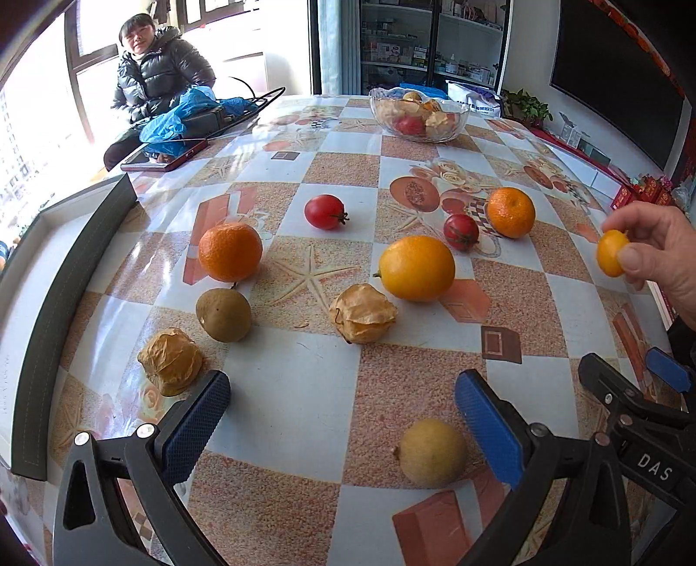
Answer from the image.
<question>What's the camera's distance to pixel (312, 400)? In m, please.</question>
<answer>Approx. 0.109 m.</answer>
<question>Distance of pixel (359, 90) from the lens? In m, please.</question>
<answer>Approx. 1.260 m.</answer>
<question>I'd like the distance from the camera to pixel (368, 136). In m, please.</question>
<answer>Approx. 0.271 m.</answer>
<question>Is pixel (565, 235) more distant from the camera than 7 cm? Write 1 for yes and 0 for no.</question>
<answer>1</answer>
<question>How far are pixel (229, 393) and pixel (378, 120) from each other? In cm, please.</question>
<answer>Approx. 30.9 cm.</answer>
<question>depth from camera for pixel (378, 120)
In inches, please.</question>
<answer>Approx. 10.3 in.</answer>
